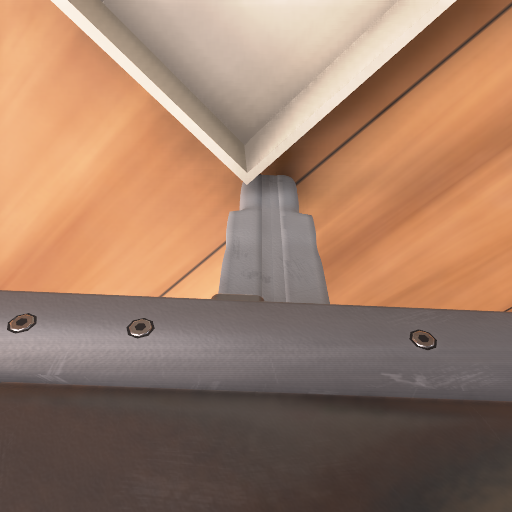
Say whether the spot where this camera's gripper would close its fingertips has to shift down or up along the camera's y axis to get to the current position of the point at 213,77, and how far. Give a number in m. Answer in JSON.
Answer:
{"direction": "up", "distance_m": 0.038}

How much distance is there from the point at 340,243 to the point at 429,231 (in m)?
0.041

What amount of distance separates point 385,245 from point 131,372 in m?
0.151

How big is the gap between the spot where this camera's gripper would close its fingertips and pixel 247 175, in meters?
0.029

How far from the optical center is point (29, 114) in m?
0.145

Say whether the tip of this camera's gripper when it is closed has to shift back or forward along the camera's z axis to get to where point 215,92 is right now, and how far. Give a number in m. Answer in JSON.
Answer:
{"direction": "back", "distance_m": 0.020}

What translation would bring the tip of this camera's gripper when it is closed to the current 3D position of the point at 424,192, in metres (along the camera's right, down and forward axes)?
(0.068, -0.004, 0.012)

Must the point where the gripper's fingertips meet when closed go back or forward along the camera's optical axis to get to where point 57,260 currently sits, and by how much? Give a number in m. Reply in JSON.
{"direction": "forward", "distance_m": 0.021}

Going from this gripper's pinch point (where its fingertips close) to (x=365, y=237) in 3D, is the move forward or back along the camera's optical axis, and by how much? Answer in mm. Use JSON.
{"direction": "forward", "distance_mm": 24}

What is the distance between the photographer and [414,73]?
145mm

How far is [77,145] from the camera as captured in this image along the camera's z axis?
15.3cm

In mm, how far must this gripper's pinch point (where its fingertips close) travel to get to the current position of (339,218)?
37

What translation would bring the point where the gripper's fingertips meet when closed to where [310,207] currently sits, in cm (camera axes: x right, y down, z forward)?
(1.9, 0.3, 1.3)

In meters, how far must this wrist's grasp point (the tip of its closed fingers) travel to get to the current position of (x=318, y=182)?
0.023

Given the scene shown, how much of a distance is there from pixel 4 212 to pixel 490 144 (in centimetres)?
20.0

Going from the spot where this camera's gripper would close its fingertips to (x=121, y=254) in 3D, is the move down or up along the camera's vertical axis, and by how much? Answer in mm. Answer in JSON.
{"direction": "down", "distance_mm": 23}

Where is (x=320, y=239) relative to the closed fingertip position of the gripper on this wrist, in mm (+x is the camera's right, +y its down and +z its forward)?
(25, 16, 23)

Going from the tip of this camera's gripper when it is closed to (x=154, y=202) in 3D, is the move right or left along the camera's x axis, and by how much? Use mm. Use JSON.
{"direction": "left", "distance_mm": 47}

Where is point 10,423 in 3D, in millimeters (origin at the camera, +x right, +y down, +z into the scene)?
(-34, 23, 56)

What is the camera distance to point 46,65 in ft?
0.447
